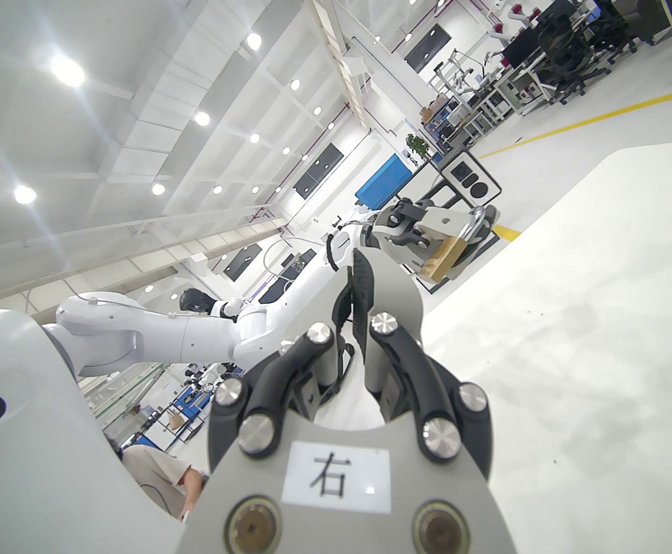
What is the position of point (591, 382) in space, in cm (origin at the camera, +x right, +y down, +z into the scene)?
(24.9, 12.1, 23.3)

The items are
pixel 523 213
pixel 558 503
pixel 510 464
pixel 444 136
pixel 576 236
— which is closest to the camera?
pixel 558 503

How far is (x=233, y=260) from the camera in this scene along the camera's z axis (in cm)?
628.7

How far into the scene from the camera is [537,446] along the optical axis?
0.761 feet

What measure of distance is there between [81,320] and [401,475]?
1.855 ft

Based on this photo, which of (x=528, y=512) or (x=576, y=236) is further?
(x=576, y=236)

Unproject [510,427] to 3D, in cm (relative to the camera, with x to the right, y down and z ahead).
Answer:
(18.7, 18.6, 26.8)

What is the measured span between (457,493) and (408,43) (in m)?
7.968

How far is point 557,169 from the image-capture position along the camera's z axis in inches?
84.50

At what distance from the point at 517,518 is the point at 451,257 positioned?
25.0cm

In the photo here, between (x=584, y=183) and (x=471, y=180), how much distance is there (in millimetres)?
391

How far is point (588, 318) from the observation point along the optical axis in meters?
0.284

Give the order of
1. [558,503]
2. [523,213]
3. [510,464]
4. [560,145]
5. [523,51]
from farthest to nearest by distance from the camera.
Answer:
[523,51], [560,145], [523,213], [510,464], [558,503]

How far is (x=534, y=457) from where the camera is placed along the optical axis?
22.6 cm

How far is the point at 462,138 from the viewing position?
587.8cm

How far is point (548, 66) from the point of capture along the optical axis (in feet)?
10.582

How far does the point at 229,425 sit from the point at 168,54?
4.264 metres

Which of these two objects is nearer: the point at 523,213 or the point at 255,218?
the point at 523,213

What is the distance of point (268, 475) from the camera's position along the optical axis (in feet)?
0.178

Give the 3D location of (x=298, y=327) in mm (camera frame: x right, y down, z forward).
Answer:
(-16, 24, 94)

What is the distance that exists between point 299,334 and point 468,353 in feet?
1.322

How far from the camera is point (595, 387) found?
22.8cm

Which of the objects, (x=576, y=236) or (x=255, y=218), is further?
(x=255, y=218)
